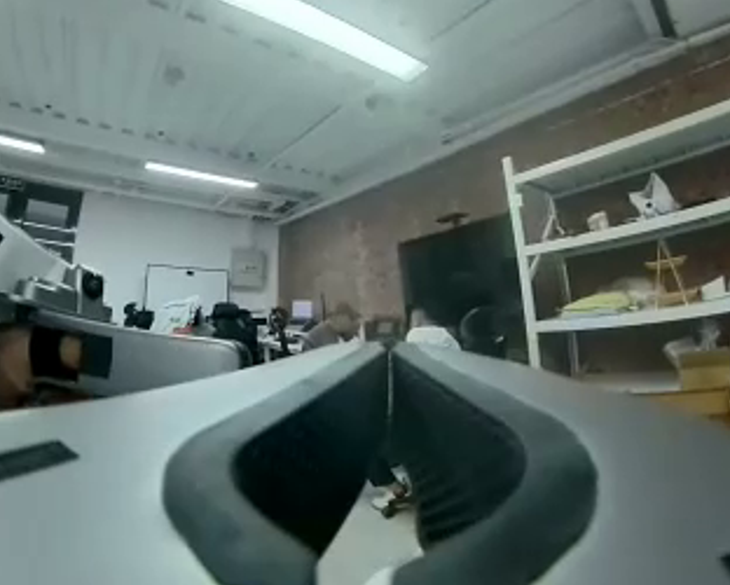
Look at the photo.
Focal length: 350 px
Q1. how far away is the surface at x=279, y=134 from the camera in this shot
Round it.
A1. 10 feet

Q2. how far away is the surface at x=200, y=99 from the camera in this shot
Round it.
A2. 8 feet

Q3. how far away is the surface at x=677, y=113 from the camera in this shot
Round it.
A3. 5 feet

